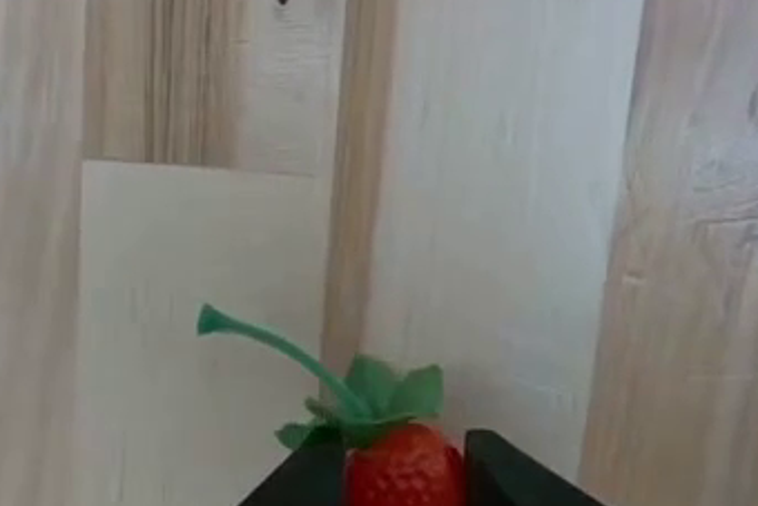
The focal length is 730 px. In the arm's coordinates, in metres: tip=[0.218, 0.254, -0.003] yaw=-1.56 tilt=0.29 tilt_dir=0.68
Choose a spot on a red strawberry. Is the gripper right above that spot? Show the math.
Red strawberry: at (404, 502)
Spot straight below the gripper: (407, 460)
Error right in the image ≈ 0.001 m
Error up in the image ≈ -0.003 m
Image right, in the arm's axes = (cos(yaw), sin(yaw)) = (cos(-1.56), sin(-1.56)) = (0.011, -1.000)
Image up, in the arm's axes = (-sin(yaw), cos(yaw)) = (1.000, 0.011)
Move = error right · image right + error up · image up = 0.001 · (0.011, -1.000) + (-0.003) · (1.000, 0.011) = (-0.003, -0.001) m
Target = tip + move = (0.218, 0.254) + (-0.003, -0.001) = (0.215, 0.253) m
Distance to move = √((-0.003)² + (-0.001)²) = 0.003 m
Lined up (within 0.02 m)? 0.003 < 0.02, so yes
